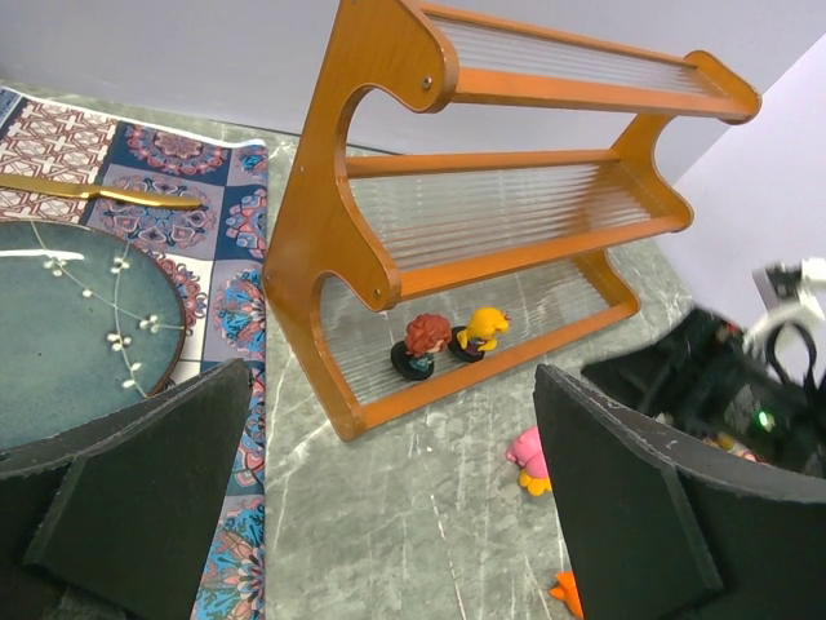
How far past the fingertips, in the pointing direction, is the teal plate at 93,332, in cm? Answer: 16.0 cm.
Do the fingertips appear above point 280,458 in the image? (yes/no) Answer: Yes.
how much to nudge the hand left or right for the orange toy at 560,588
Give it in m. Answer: 0.135 m to the right.
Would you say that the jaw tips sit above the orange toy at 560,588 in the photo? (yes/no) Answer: Yes.
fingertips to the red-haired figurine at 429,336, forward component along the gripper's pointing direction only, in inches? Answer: 7.8 in.
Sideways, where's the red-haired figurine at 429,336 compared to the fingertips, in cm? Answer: 2.0 cm to the right.
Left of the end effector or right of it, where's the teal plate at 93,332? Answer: Left.
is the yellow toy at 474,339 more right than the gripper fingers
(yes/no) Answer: Yes.
